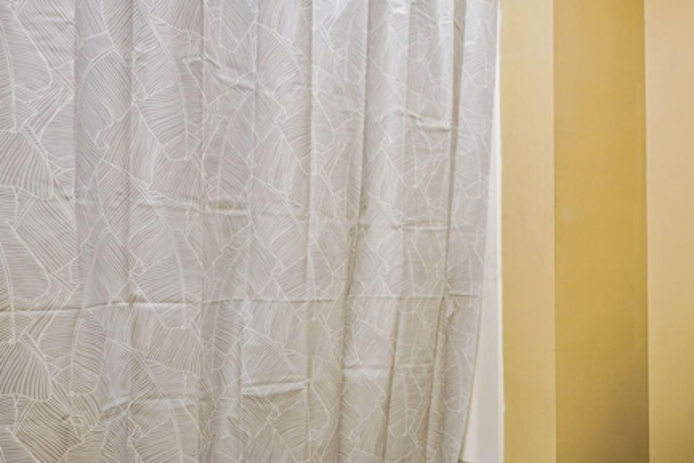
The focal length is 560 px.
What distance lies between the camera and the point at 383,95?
1.30 metres

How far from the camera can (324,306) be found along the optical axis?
3.85 feet

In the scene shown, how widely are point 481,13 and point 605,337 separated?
0.94 meters

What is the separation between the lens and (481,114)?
146 centimetres

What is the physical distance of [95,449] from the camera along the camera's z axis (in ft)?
2.88

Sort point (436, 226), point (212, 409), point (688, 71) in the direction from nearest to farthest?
point (212, 409), point (436, 226), point (688, 71)

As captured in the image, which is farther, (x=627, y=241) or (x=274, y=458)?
(x=627, y=241)

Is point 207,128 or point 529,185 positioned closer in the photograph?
point 207,128

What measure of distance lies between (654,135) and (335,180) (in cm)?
111

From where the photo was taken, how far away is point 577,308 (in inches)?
55.4

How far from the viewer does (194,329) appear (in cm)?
100

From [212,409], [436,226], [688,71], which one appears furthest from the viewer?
[688,71]

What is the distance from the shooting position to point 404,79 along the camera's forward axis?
4.27ft

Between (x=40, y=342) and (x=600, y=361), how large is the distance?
1310 mm

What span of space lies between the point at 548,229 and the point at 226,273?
2.60 ft

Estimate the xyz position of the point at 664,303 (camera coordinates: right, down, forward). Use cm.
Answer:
(98, 22, 163)

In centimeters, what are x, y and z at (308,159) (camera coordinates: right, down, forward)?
(-7, -14, 116)

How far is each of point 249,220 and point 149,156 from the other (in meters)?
0.21

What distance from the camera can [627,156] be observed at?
162 cm

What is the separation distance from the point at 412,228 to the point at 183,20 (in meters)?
0.64

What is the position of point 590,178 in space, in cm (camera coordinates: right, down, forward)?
(66, -14, 148)

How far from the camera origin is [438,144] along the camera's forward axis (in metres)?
1.38

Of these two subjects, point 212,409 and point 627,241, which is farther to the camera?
point 627,241
